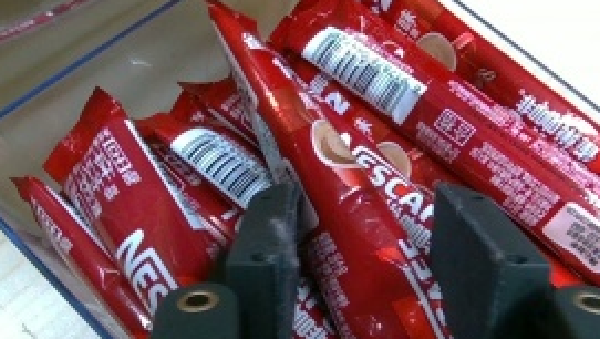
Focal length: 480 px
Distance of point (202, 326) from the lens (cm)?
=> around 6.2 cm
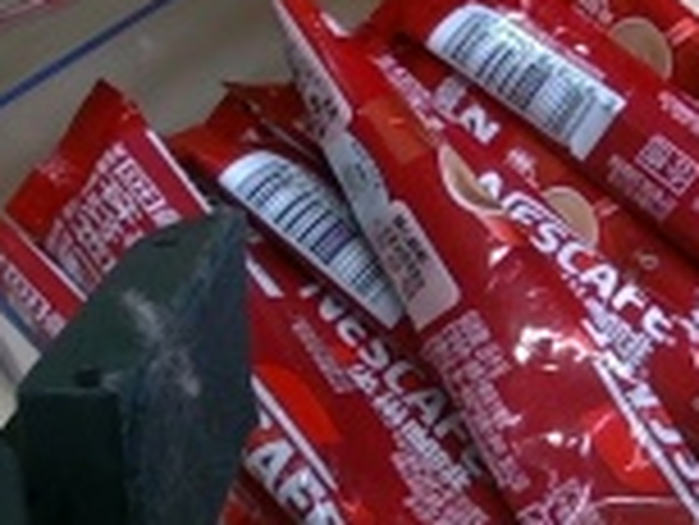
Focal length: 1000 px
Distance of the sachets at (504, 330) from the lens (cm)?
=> around 13.1 cm
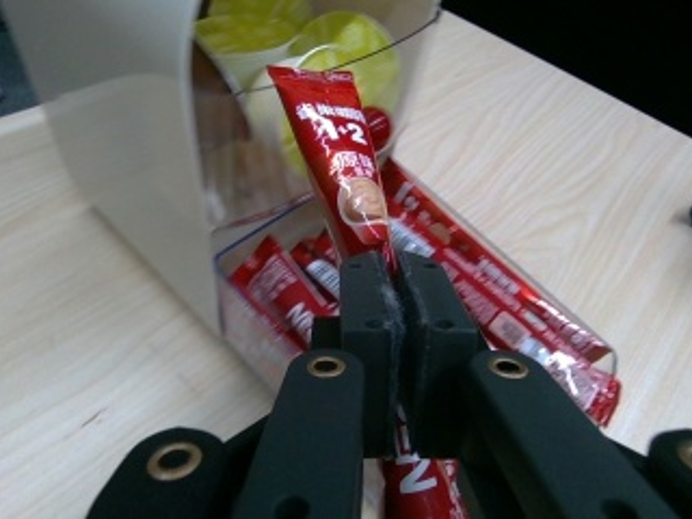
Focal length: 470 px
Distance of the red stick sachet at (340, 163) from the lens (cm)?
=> around 12.2 cm
